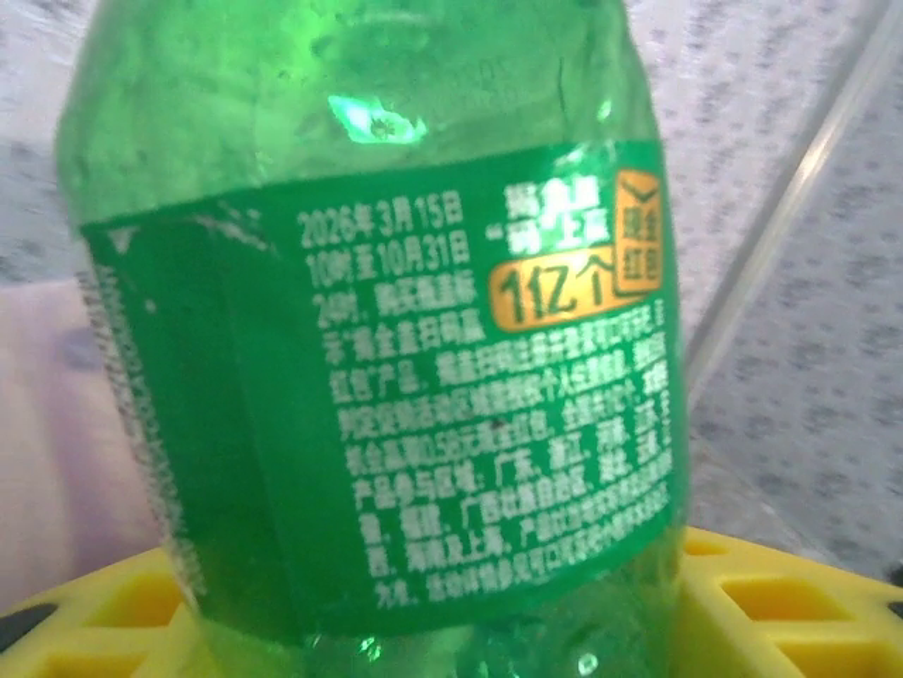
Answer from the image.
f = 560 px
Q: How wide is the green-and-white label where the fingers would close on it? Measure in millimetres. Format: JSON
A: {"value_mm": 60}
Q: Depth of the green-and-white label from the viewer? Measure in millimetres. Format: JSON
A: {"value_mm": 51}
Q: What distance separates the green bottle @ (371, 222) from the green-and-white label @ (405, 377)? Measure in millimetres. Format: JSON
A: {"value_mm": 14}
Q: What's the camera's distance to the green bottle? Measure in millimetres. Format: JSON
A: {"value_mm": 49}
